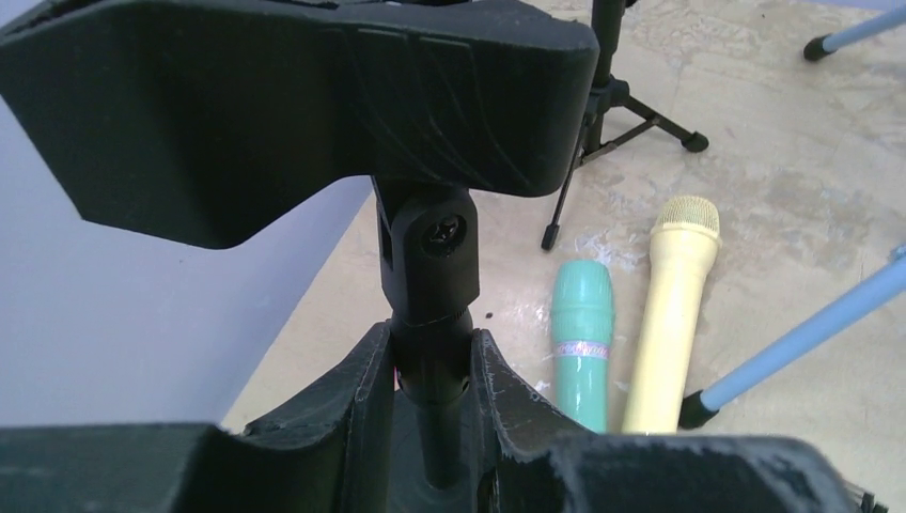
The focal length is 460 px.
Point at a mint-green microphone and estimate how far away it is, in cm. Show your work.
Location: (583, 291)
Edge pixels: (555, 343), (609, 347)
Apparent span = √((609 - 555)² + (347 - 343)²) = 54 px
Actual span ≈ 3.6 cm
Depth = focal length × actual span / apparent span = 460 × 3.6 / 54 = 30.7 cm
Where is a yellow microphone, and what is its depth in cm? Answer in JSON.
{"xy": [687, 227], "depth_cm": 32.4}
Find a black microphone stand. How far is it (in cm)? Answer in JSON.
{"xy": [608, 95], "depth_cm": 33.4}
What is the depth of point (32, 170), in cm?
22.6
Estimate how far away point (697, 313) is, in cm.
31.8
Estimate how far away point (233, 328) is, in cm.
37.6
